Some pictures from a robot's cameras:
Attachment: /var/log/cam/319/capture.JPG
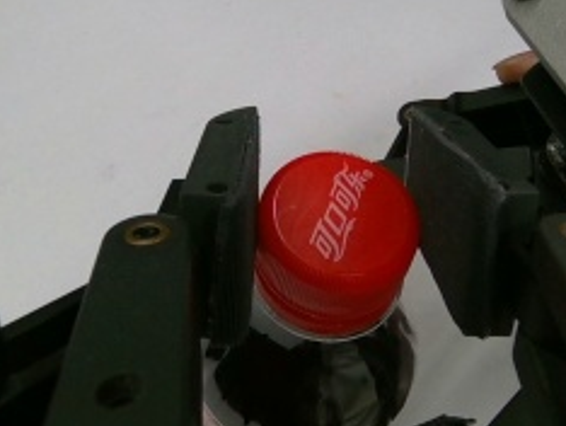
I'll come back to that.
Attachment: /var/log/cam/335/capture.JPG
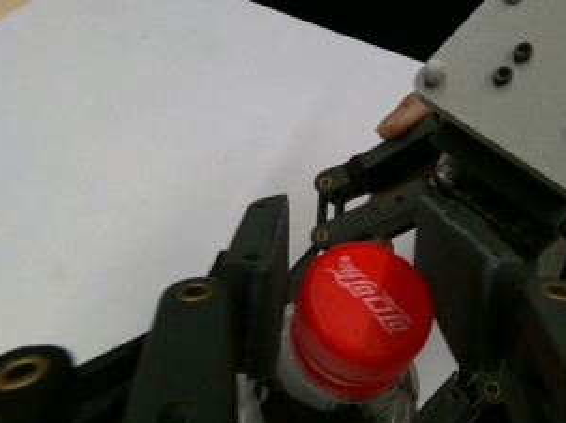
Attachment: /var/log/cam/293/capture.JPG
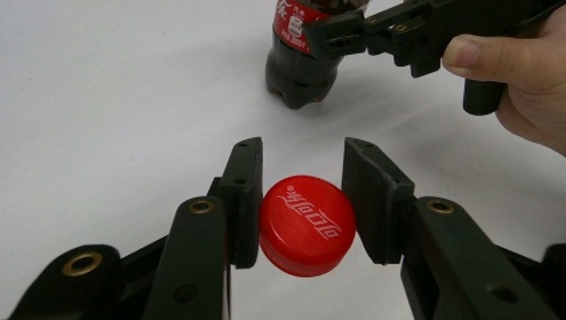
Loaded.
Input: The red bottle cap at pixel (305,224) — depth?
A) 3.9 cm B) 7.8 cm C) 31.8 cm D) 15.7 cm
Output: B)
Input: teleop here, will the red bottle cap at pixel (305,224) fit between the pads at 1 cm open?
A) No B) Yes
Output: A)
